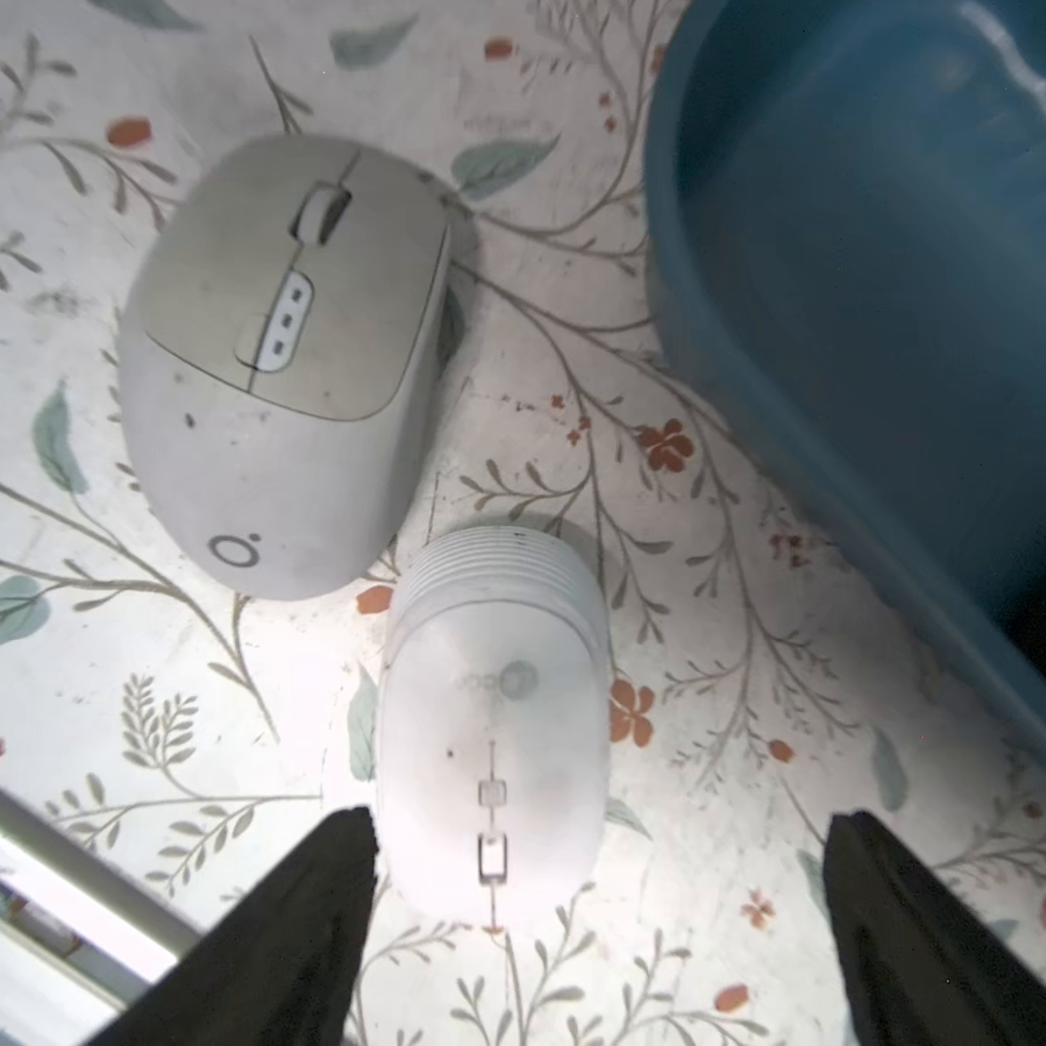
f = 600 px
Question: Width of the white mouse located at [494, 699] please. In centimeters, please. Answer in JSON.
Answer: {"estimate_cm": 5.7}

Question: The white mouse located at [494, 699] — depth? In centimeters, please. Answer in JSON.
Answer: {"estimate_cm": 14.1}

